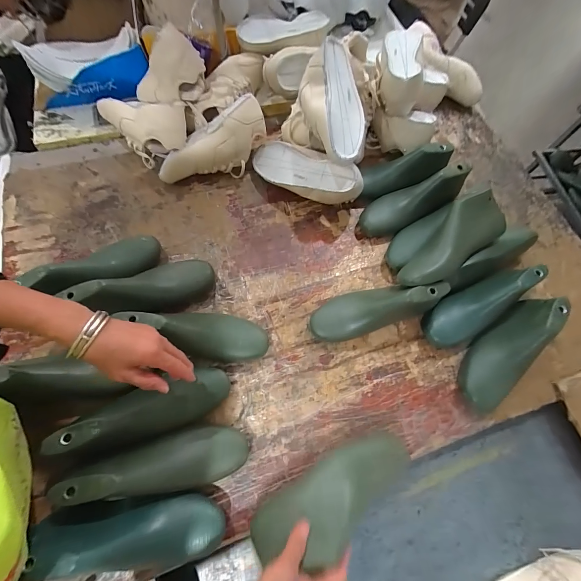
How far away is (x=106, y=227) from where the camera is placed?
1.994 ft

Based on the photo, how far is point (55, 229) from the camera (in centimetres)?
59.8

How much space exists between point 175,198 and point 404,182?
1.670ft

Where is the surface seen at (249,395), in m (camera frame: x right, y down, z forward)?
(-0.071, 0.184, 0.505)

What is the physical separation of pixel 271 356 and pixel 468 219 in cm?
42.4

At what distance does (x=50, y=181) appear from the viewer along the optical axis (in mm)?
638

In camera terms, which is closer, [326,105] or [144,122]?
[326,105]

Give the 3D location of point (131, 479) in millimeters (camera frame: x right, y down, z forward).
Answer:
(-205, 243, 373)

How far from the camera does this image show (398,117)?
2.095 ft

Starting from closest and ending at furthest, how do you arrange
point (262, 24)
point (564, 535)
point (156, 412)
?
1. point (156, 412)
2. point (564, 535)
3. point (262, 24)

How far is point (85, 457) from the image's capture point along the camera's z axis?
44.4cm

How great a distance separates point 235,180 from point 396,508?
71.3 centimetres

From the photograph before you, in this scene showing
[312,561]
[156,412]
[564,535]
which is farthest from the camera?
[564,535]

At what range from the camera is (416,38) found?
0.654m

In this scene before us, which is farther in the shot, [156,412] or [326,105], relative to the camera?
[326,105]

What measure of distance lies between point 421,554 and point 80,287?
26.98 inches

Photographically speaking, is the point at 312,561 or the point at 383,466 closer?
the point at 312,561

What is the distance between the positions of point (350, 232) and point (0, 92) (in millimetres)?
1117

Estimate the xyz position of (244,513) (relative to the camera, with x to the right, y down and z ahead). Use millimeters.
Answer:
(-71, 340, 442)

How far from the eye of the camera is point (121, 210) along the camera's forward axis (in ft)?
2.074

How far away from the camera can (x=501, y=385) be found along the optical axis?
0.511 metres

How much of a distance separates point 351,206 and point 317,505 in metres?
0.562

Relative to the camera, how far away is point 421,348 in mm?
555
